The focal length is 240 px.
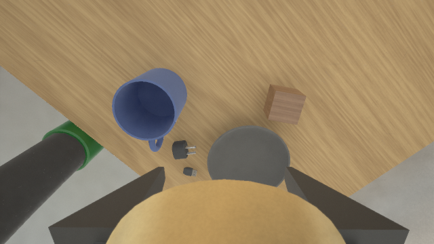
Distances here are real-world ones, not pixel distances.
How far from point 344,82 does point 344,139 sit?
0.11 meters

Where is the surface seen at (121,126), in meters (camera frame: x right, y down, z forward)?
(-0.134, 0.006, 0.331)

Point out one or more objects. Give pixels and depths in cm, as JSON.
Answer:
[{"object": "block", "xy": [283, 104], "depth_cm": 36.7}, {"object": "bowl", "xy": [249, 156], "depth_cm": 45.1}, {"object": "plug", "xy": [181, 149], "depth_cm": 41.9}, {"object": "mug", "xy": [150, 105], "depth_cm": 41.9}]

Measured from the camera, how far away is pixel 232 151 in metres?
0.45

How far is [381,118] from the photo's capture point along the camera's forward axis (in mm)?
422

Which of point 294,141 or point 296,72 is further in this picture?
point 294,141

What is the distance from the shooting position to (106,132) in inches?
17.52

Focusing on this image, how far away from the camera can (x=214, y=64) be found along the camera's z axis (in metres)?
0.40

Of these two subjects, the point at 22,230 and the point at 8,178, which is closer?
the point at 8,178

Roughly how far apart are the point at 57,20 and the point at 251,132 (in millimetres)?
368

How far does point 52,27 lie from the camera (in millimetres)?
380

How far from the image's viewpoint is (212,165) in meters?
0.43

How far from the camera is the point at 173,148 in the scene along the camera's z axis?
1.379ft

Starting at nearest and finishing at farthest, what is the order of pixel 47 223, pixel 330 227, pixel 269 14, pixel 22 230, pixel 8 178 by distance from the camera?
pixel 330 227 → pixel 8 178 → pixel 269 14 → pixel 22 230 → pixel 47 223

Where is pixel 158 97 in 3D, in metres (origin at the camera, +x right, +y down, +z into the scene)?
(-0.103, -0.042, 0.413)

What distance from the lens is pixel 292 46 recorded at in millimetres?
381

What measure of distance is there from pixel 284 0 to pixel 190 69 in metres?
0.18

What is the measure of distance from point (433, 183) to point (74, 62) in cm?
73.5
